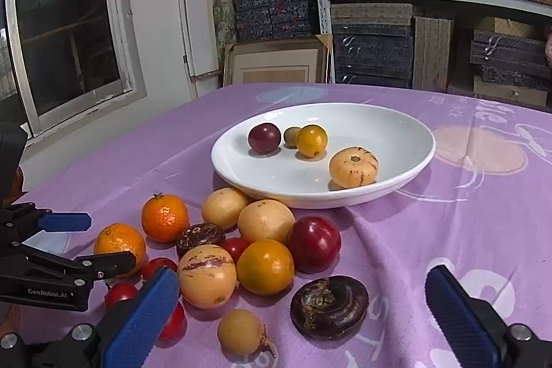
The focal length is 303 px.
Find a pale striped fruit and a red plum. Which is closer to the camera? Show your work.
Pale striped fruit: at (353, 167), depth ≈ 27.2 cm
Red plum: at (314, 243), depth ≈ 20.4 cm
Compare the depths: 20.4 < 27.2
Closer to the camera: red plum
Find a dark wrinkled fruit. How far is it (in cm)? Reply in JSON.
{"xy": [329, 307], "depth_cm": 16.8}
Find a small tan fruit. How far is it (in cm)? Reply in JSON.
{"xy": [240, 331], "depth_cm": 15.5}
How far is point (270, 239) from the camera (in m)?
0.223
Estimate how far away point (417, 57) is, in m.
1.216
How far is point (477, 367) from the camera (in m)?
0.063
